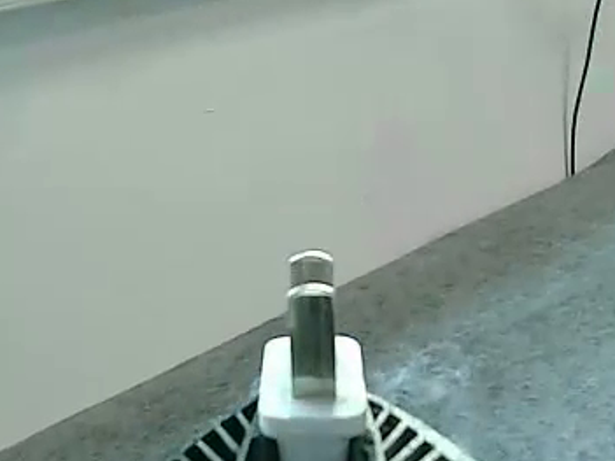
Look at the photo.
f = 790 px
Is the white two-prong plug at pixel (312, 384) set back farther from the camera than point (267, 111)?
nope
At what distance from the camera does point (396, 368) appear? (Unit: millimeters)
Roughly 450 mm from the viewpoint.
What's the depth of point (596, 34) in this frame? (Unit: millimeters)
694 mm.
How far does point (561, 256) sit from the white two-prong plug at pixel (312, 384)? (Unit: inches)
I get 18.1 in.
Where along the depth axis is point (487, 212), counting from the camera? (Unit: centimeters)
Roughly 66.8 cm from the viewpoint.
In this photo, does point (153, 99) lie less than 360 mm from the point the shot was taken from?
nope
